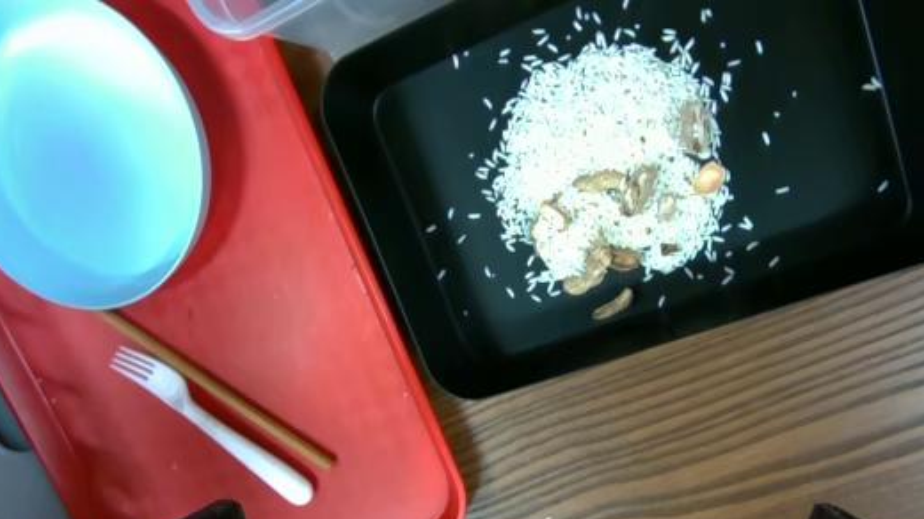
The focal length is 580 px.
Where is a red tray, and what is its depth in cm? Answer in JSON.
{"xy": [270, 311], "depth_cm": 36.1}
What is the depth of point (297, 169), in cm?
33.7
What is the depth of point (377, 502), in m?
0.381
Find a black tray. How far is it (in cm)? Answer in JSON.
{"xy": [859, 139], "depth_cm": 28.1}
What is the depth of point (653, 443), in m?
0.340
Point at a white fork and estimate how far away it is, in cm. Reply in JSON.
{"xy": [135, 365], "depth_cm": 38.5}
